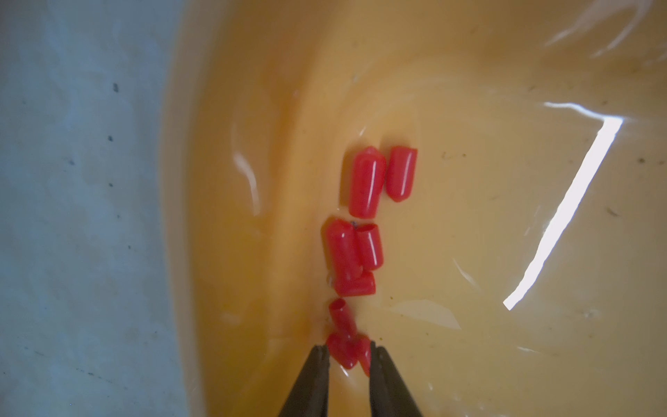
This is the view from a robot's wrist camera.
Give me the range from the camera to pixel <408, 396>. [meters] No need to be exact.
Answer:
About 0.07 m.
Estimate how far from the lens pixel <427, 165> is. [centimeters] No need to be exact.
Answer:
Approximately 8 cm.
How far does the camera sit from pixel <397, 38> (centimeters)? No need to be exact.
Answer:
It's 7 cm away.
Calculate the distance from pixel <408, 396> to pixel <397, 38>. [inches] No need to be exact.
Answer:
Somewhere around 4 in.
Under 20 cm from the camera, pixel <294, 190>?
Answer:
yes
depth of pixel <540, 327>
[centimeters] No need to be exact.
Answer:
Around 9 cm.
